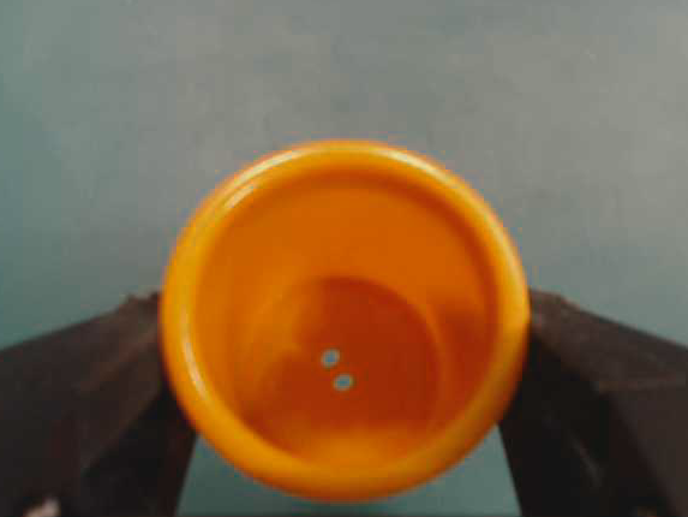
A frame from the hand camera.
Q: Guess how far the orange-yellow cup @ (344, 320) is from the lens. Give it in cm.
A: 16 cm
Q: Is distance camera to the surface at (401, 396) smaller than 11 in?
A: yes
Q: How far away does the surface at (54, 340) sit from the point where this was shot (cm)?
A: 10 cm
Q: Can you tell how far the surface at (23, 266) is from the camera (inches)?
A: 9 in
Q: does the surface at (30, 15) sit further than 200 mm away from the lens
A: yes
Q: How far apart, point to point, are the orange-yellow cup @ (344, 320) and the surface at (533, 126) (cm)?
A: 12 cm
